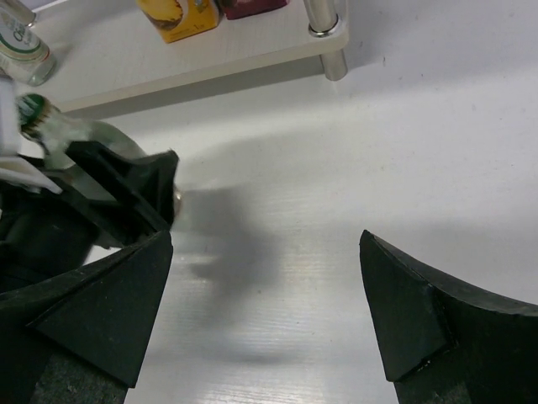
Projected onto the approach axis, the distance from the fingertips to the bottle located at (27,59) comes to 31.4 centimetres.
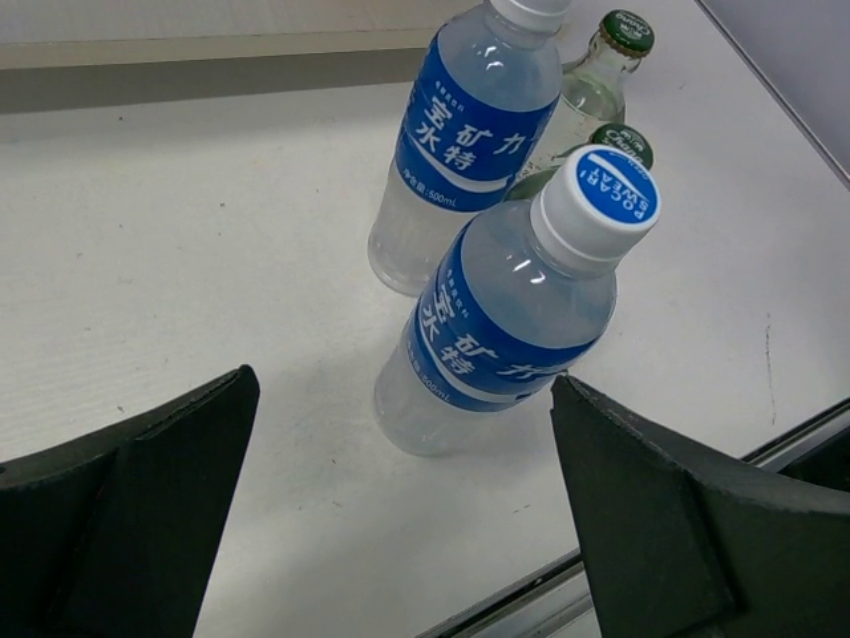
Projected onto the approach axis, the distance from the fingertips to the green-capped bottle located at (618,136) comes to 11.1 centimetres.
